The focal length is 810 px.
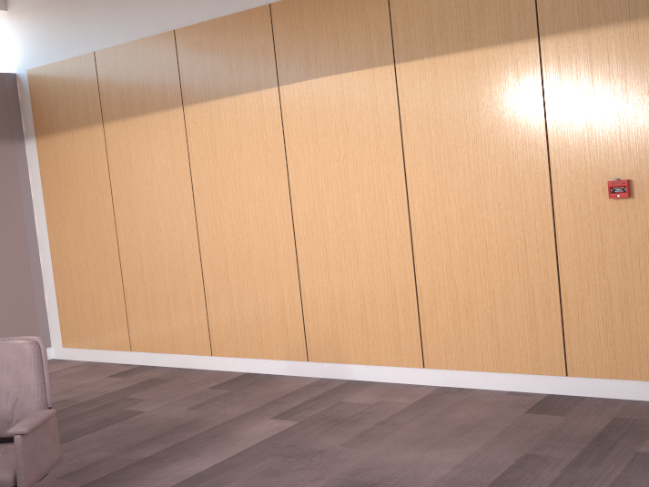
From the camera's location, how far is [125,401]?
21.3 feet

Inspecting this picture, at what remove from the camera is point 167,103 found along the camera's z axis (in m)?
7.23

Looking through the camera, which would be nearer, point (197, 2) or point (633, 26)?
point (633, 26)

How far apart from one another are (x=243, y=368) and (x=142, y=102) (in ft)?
8.50

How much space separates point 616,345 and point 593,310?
0.86 ft

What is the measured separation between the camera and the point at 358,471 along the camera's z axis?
4.42 meters

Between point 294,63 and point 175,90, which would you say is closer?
point 294,63

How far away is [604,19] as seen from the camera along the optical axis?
496 centimetres

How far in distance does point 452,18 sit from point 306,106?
139cm

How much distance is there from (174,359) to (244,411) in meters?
1.95

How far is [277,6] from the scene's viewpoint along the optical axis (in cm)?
639

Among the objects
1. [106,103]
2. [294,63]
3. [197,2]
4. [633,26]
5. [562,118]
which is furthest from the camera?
[106,103]

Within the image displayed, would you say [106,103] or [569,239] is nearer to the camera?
[569,239]

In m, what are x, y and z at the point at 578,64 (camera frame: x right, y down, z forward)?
(1.61, -1.13, 5.08)

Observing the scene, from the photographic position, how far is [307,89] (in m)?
6.32

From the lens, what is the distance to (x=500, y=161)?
5469 mm

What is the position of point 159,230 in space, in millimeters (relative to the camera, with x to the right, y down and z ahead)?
(-1523, -118, 7483)

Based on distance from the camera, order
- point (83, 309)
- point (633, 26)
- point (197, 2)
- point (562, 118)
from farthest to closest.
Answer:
point (83, 309) → point (197, 2) → point (562, 118) → point (633, 26)

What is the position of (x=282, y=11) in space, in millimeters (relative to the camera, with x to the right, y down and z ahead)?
(-330, -1832, 6366)

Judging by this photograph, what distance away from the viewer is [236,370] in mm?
7151

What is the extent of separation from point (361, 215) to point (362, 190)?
0.19 metres

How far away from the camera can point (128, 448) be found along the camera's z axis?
5270 mm

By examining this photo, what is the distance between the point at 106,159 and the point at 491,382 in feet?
14.0
